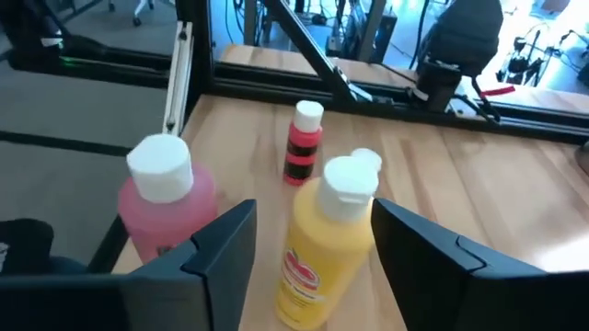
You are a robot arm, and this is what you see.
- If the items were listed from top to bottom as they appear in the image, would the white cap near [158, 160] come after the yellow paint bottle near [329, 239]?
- No
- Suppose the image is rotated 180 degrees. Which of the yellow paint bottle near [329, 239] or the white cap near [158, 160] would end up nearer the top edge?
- The yellow paint bottle
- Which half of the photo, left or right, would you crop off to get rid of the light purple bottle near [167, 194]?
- Left
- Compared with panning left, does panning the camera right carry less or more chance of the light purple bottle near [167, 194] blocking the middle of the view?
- Less
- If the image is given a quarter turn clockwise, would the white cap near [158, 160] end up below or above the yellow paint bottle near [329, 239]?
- Above
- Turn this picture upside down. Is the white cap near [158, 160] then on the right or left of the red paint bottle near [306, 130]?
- Right
